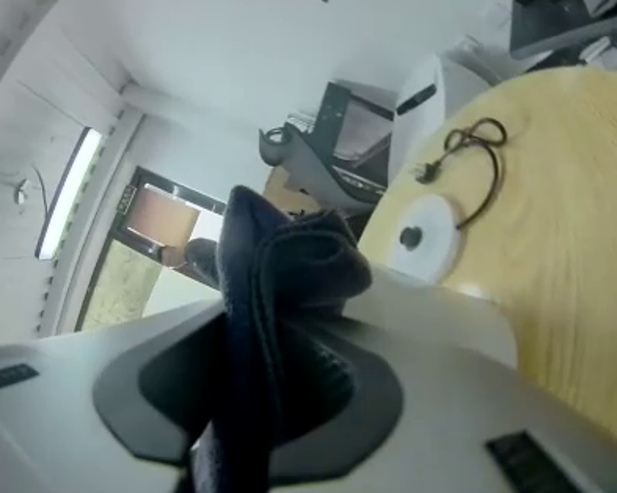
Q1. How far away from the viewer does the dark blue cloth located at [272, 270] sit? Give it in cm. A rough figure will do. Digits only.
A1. 10

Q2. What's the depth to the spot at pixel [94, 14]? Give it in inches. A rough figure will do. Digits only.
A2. 26

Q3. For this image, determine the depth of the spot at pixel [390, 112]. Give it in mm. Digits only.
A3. 1239

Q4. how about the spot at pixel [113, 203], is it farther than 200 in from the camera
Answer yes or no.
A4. no

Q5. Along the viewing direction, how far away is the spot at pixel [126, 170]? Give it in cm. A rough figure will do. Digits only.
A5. 209

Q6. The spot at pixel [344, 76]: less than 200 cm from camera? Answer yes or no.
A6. yes

